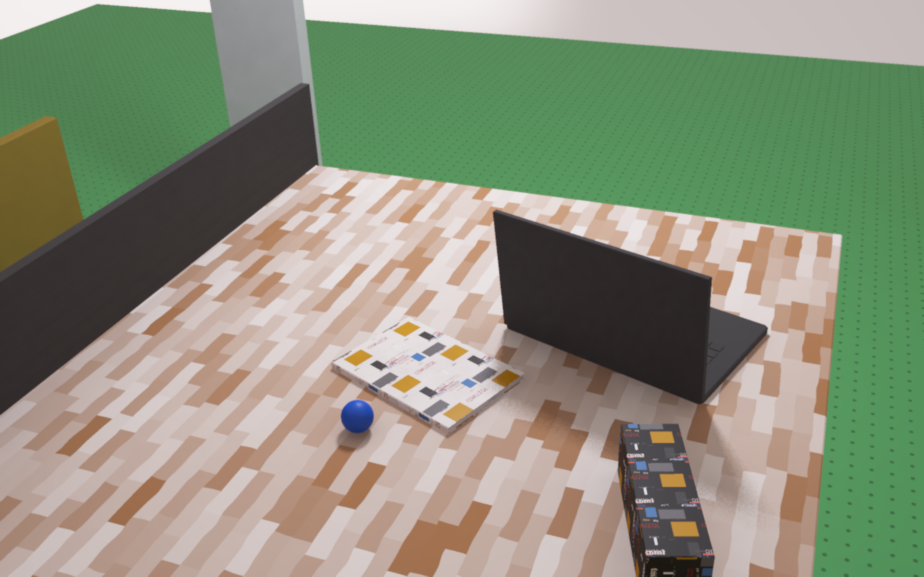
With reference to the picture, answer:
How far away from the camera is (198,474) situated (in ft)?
3.813

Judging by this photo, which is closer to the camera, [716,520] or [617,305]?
[716,520]

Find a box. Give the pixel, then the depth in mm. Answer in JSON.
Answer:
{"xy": [662, 503], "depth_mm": 990}

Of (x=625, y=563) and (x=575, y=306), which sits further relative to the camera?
(x=575, y=306)

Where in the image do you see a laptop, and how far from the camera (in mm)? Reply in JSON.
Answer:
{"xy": [618, 309], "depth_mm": 1247}

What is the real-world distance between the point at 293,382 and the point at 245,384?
0.068 m

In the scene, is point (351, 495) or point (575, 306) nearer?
point (351, 495)

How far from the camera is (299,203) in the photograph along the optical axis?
182.3 centimetres

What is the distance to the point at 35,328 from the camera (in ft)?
4.304

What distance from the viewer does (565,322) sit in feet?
4.354

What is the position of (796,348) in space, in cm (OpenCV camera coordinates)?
(48.1, 8.6, 135.5)

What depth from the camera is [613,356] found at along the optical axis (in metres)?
1.302

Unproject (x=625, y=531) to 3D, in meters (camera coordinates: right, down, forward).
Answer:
(0.184, 0.273, 1.058)

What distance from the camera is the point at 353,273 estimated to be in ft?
5.186

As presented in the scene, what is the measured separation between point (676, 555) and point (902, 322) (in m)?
2.157

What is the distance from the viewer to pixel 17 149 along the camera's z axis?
7.669 ft

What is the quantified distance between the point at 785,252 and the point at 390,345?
70.6 centimetres

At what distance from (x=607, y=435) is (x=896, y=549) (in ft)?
3.870

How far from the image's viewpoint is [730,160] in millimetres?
3843
